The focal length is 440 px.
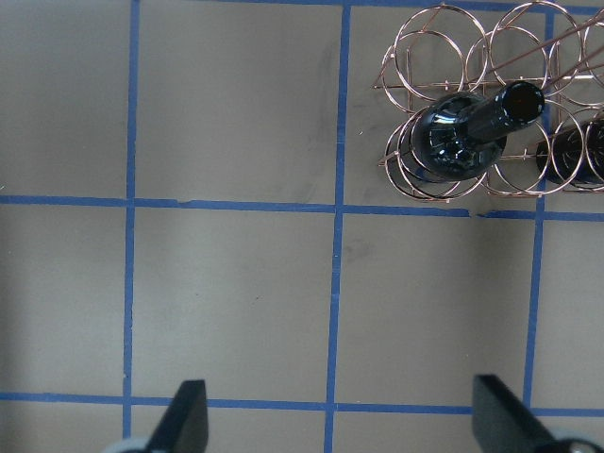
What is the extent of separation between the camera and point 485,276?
1.705 ft

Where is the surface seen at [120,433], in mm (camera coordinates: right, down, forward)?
(-228, 256, 529)

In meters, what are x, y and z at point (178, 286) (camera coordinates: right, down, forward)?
(-0.153, 0.075, 0.519)

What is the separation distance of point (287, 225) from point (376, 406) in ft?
0.80

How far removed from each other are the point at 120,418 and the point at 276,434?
0.628ft

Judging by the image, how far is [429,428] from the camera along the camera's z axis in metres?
0.53

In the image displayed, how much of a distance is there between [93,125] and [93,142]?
0.02 meters

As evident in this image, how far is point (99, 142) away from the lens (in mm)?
508

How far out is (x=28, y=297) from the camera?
0.52m

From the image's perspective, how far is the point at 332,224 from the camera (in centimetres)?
51.5

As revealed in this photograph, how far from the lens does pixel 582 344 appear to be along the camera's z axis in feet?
1.72

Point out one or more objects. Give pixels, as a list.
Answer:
- basket (396,71)

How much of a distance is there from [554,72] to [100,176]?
54.5cm

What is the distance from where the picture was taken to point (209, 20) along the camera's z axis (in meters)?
0.50

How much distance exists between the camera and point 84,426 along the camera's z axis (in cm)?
52.9
